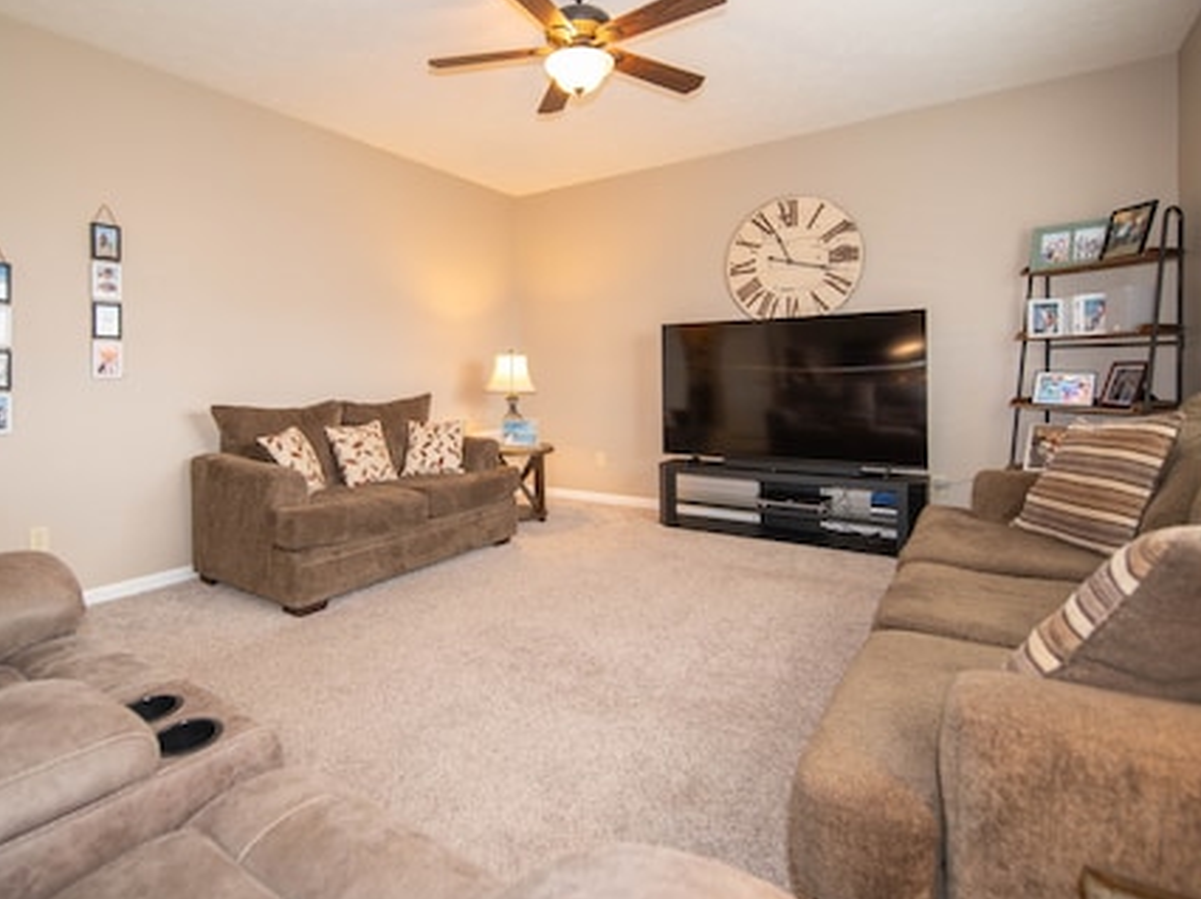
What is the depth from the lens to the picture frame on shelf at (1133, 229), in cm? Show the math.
Edges: (1157, 199), (1101, 260)
Actual size across the line of sight ≈ 40.0 cm
Apparent size = √((1157 − 1101)² + (260 − 199)²) = 83 px
Focal length ≈ 650 px
Depth = focal length × actual size / apparent size = 650 × 40.0 / 83 = 313.3 cm
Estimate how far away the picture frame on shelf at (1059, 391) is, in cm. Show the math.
Edges: (1032, 389), (1096, 390)
Actual size across the line of sight ≈ 33.4 cm
Apparent size = √((1096 − 1032)² + (390 − 389)²) = 64 px
Depth = focal length × actual size / apparent size = 650 × 33.4 / 64 = 339.2 cm
